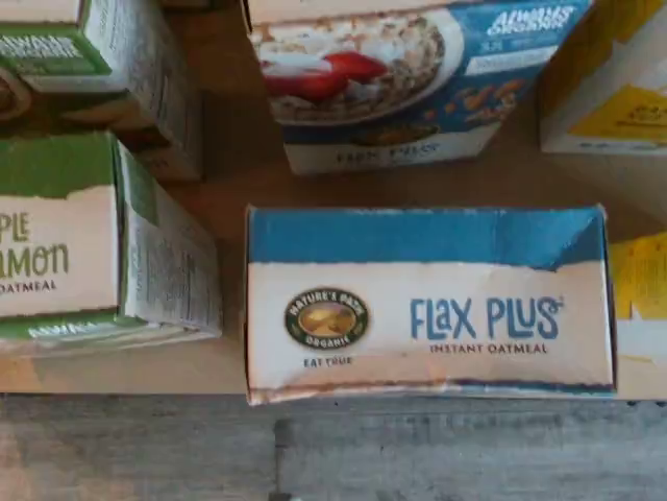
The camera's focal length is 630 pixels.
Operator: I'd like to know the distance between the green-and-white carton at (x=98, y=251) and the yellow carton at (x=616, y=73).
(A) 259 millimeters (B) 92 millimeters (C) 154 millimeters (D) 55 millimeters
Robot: A
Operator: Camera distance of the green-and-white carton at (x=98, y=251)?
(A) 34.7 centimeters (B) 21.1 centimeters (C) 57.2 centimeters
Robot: B
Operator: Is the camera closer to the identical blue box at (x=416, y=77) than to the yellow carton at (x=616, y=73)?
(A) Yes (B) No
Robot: A
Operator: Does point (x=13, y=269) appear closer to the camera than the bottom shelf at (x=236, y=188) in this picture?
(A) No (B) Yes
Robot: B
